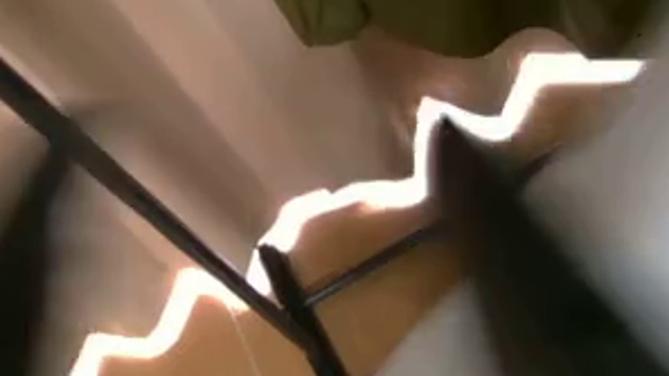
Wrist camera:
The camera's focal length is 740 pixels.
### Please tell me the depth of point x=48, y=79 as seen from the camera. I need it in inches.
27.0 in

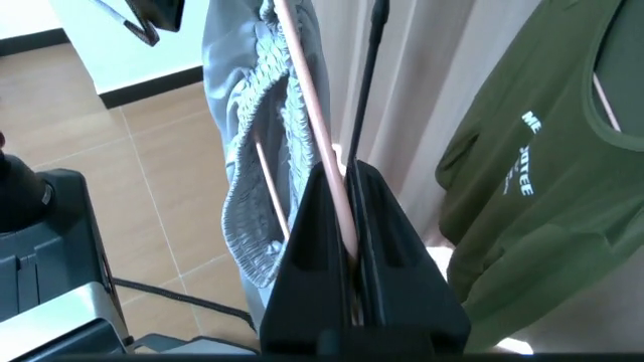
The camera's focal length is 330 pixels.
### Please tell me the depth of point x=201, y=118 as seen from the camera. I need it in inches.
66.1 in

